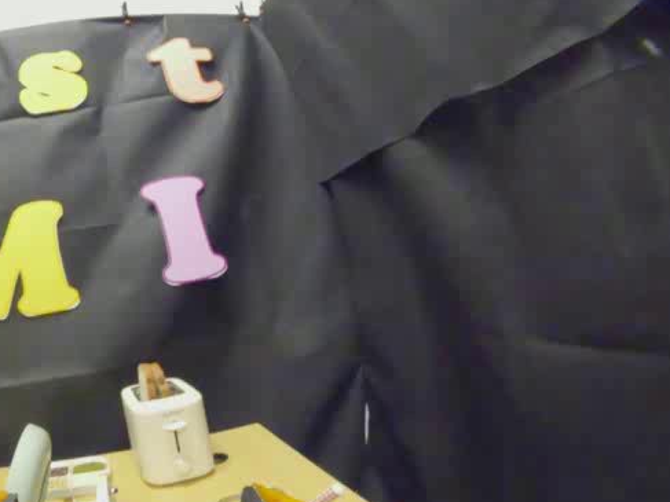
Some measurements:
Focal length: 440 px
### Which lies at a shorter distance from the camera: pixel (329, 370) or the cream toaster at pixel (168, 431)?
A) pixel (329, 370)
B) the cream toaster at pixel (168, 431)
B) the cream toaster at pixel (168, 431)

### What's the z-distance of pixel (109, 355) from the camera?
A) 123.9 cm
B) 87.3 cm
B) 87.3 cm

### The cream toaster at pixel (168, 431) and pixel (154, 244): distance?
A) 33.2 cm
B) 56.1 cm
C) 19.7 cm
B) 56.1 cm

